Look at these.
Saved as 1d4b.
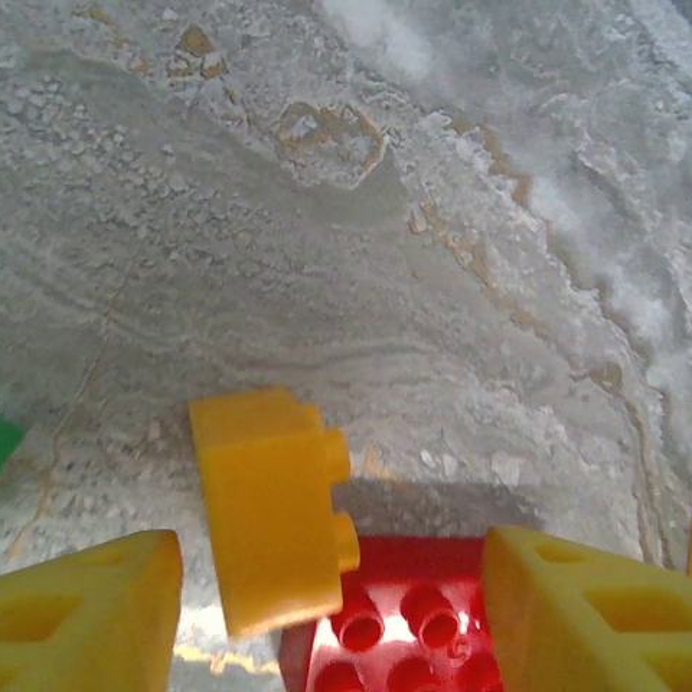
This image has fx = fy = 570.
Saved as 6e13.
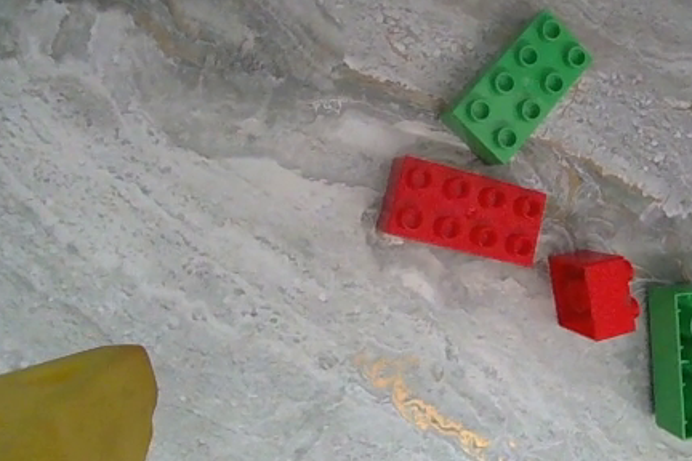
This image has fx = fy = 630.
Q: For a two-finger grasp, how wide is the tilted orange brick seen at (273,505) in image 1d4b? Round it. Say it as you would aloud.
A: Two centimetres
